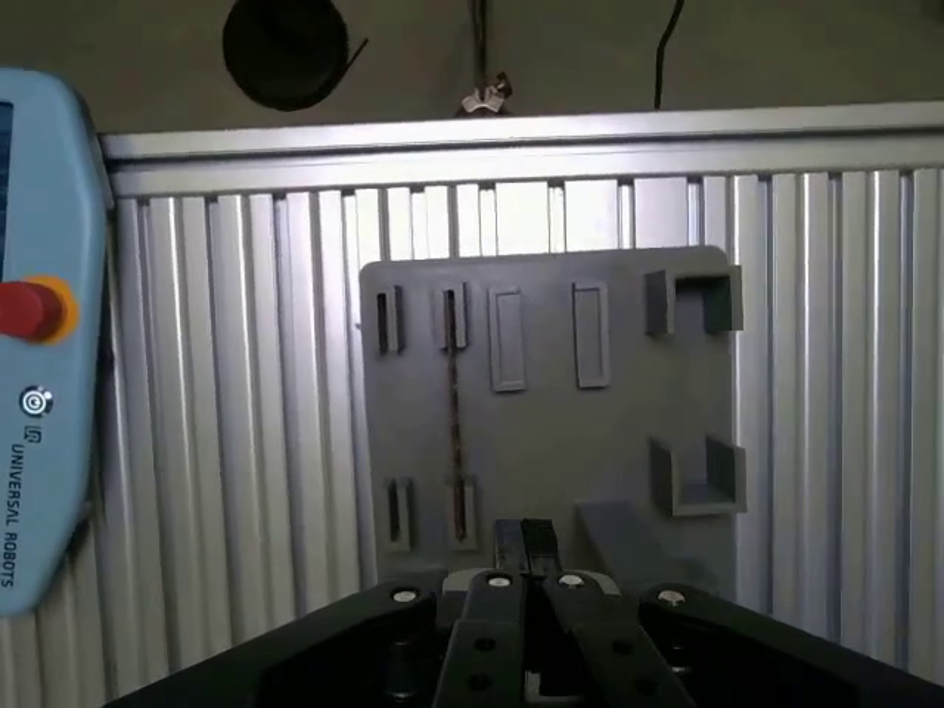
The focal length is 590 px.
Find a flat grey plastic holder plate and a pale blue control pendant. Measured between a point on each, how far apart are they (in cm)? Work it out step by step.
Flat grey plastic holder plate: at (620, 428), depth: about 33.0 cm
Pale blue control pendant: at (46, 223), depth: about 30.3 cm
Gap in the image plane: about 32.7 cm
Depth gap = 33.0 - 30.3 = 2.7 cm
Distance = sqrt(gap in the image plane^2 + depth gap^2) = sqrt(32.7^2 + 2.7^2) = 32.8 cm
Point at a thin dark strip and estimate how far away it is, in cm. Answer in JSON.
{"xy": [455, 418], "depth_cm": 33.0}
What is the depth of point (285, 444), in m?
0.342
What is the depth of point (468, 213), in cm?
33.2
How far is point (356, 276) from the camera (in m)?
0.336
